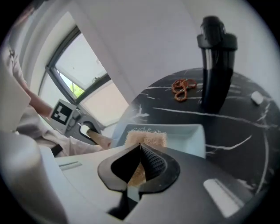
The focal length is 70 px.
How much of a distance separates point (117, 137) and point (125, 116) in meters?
0.102

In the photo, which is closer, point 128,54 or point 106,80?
point 128,54

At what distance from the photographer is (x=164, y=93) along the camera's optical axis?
0.296 m

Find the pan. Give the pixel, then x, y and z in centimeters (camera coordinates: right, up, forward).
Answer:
(187, 136), at (11.5, -5.9, 13.6)

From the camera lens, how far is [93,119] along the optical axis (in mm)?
224

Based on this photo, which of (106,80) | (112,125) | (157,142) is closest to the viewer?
(157,142)

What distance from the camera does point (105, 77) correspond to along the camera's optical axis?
0.797 m

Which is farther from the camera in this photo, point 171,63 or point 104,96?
point 104,96

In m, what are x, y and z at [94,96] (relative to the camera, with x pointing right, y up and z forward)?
(-0.765, 0.259, 0.973)

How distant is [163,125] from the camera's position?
0.173 meters

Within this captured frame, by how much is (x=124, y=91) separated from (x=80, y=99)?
87.0 centimetres

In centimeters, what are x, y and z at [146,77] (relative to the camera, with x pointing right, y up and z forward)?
(6.2, 33.6, 59.9)

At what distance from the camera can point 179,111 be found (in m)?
0.198

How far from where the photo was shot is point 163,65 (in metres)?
0.543

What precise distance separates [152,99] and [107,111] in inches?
44.67

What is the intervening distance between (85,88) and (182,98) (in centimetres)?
152.0

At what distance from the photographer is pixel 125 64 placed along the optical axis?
19.80 inches

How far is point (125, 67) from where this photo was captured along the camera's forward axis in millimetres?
518
